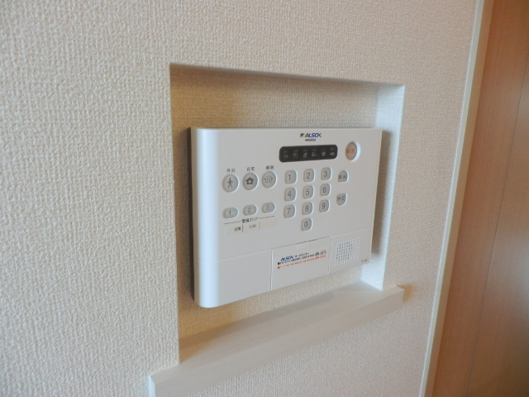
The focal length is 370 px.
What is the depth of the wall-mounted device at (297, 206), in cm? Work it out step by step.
Edge pixels: (191, 217), (374, 217)
True size: about 18.9 cm
Apparent size = 374 - 191 = 183 px
Distance = focal length * true size / apparent size = 370 * 18.9 / 183 = 38.2 cm
